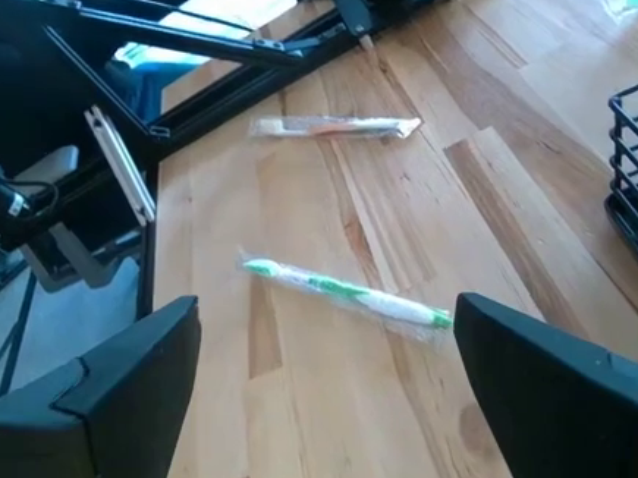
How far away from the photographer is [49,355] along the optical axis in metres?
1.821

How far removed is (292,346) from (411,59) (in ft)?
1.064

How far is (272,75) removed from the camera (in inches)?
22.78

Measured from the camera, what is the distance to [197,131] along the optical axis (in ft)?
1.983

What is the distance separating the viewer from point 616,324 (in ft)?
0.929

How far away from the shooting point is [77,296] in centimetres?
195.2

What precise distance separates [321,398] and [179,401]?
10.35 inches

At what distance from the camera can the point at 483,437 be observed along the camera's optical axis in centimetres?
28.1

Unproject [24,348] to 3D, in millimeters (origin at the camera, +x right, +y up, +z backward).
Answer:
(-1249, -463, -1930)

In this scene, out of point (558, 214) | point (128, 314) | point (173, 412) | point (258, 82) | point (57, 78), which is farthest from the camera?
point (128, 314)

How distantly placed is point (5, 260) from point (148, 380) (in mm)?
2939

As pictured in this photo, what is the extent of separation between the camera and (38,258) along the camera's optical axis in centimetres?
113.0

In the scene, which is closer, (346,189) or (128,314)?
(346,189)

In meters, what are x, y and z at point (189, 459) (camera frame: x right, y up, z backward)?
(-0.099, -0.168, -0.357)

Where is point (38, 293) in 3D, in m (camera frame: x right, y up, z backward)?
(-1.298, -0.255, -2.113)

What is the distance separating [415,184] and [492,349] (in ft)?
1.064

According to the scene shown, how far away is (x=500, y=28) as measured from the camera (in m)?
0.464

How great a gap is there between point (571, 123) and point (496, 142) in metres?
0.054

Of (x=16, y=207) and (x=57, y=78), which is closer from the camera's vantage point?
(x=57, y=78)

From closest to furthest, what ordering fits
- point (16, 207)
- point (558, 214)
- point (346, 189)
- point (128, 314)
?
point (558, 214) → point (346, 189) → point (16, 207) → point (128, 314)

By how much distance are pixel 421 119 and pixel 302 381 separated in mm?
259

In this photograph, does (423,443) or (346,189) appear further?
(346,189)

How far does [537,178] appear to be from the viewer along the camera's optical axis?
358 mm
